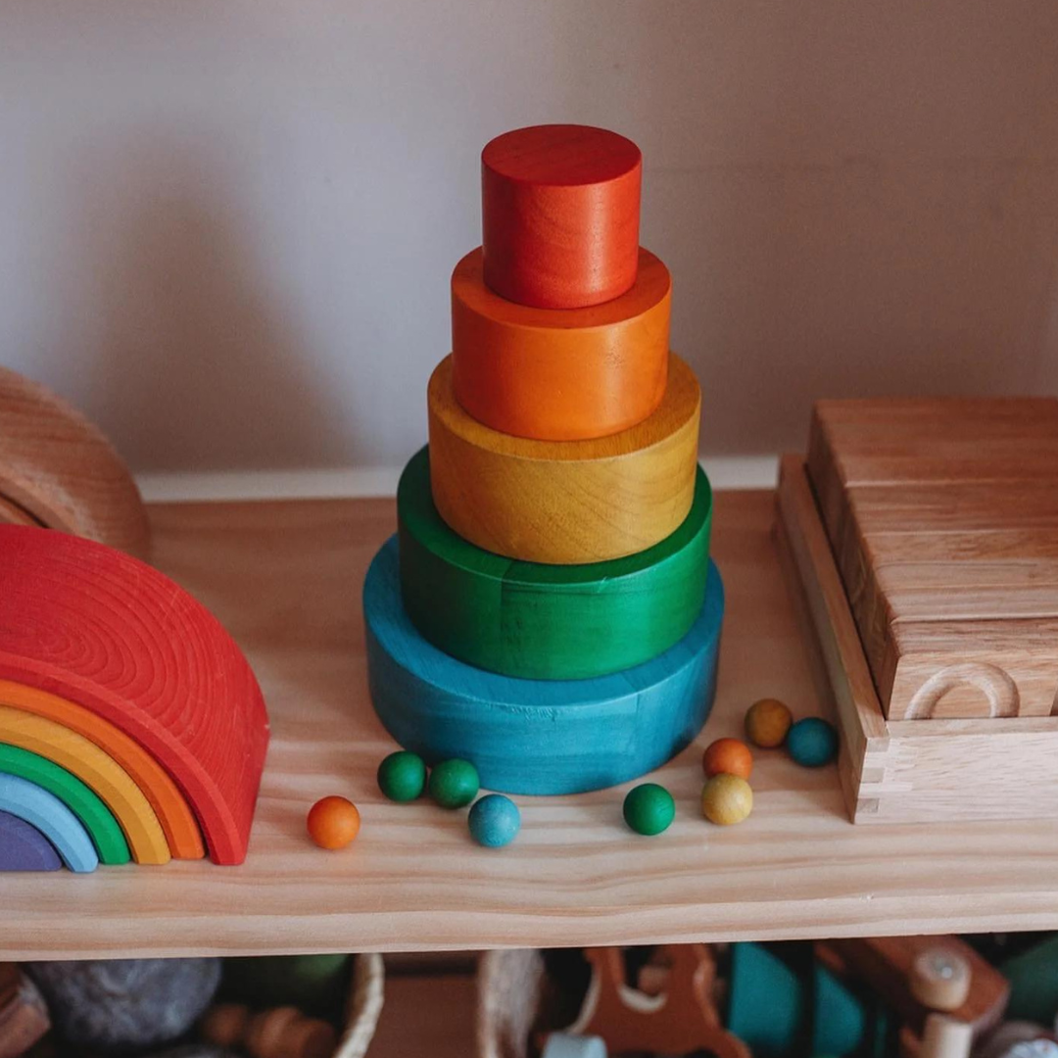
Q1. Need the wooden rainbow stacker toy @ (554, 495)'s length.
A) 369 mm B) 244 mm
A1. B

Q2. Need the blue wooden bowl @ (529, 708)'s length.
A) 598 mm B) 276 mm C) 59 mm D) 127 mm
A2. D

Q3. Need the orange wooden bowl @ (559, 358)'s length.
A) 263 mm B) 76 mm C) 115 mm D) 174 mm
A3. B

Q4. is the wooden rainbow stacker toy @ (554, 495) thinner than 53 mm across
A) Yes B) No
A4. B

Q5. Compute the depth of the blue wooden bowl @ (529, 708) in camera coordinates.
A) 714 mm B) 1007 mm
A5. A

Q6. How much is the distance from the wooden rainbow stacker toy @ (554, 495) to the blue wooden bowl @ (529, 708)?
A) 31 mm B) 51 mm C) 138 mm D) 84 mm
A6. D

